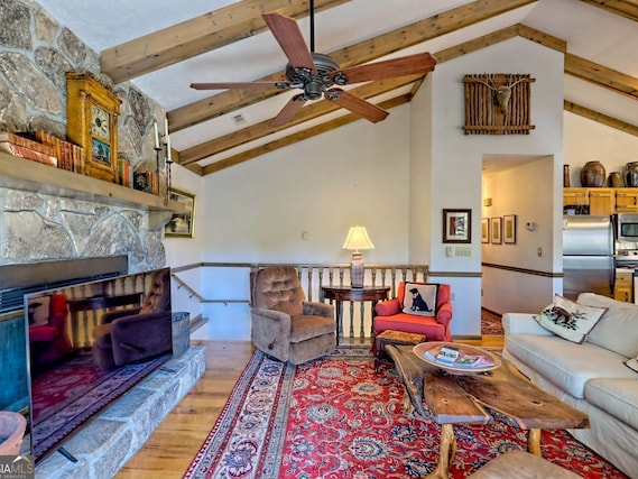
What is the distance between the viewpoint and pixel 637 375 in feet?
7.48

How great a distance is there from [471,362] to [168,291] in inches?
91.3

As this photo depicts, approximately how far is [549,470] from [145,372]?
7.92ft

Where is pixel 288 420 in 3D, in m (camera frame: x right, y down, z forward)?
(-0.23, 1.35, 2.58)

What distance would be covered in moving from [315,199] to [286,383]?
10.8 feet

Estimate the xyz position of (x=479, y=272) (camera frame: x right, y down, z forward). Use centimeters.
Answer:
(216, 44, 463)

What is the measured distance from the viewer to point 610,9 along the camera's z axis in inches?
140

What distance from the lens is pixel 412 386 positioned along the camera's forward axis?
210 centimetres

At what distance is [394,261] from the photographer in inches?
227

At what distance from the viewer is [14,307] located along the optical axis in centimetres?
174

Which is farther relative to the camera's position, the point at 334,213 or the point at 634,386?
the point at 334,213

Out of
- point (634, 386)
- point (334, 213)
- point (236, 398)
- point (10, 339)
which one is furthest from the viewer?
point (334, 213)

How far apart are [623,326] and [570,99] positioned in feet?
14.3

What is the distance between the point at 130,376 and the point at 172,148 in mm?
2859

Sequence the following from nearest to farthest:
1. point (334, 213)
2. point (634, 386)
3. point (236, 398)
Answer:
1. point (634, 386)
2. point (236, 398)
3. point (334, 213)

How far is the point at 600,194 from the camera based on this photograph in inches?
209

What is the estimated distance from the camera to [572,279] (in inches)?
190

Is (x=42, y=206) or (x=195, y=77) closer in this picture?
(x=42, y=206)

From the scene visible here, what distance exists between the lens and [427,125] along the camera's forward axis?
484 centimetres

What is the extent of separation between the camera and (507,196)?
18.8ft

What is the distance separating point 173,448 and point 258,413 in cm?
64

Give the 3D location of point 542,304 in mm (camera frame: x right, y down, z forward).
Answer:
(3106, 905, 4775)

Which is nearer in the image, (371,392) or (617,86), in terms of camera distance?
(371,392)
